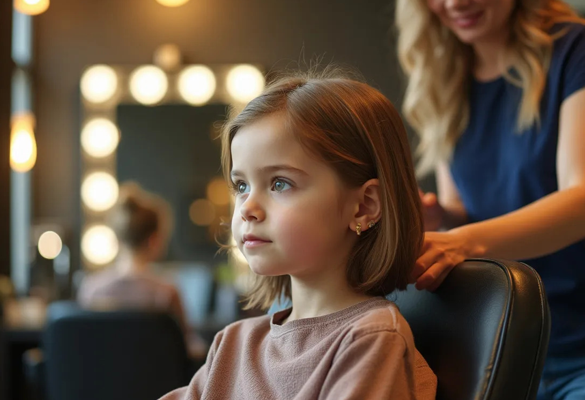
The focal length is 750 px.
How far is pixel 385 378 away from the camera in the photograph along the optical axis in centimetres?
85

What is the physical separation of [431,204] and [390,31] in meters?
2.59

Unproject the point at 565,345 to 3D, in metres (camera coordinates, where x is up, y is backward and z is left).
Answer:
(-0.24, -1.26, -0.46)

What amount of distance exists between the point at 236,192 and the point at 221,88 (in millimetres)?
3340

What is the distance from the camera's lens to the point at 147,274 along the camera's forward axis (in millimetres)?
3069

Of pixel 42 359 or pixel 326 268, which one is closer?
pixel 326 268

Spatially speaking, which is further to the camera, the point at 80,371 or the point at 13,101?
the point at 13,101

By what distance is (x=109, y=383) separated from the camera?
2.44 m

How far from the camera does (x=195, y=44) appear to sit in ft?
13.8

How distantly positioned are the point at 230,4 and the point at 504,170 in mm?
2730

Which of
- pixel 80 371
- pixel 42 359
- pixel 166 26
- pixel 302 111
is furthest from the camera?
pixel 166 26

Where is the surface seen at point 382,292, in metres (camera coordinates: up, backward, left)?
(-0.13, -1.06, -0.13)

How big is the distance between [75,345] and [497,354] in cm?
184

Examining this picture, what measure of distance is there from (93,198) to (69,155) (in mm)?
285

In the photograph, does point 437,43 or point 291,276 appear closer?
point 291,276

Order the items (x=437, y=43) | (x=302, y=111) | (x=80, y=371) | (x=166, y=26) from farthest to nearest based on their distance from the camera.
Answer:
(x=166, y=26), (x=80, y=371), (x=437, y=43), (x=302, y=111)

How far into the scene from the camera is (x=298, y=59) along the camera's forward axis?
3150 mm

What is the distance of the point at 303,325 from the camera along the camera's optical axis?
1006 mm

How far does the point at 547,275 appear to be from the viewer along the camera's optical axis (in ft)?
4.41

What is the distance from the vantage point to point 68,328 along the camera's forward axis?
2408mm

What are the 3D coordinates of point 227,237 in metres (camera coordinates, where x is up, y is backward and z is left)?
(-0.19, -3.84, 0.33)

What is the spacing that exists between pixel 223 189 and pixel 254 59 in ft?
2.44

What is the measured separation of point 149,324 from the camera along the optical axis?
92.2 inches
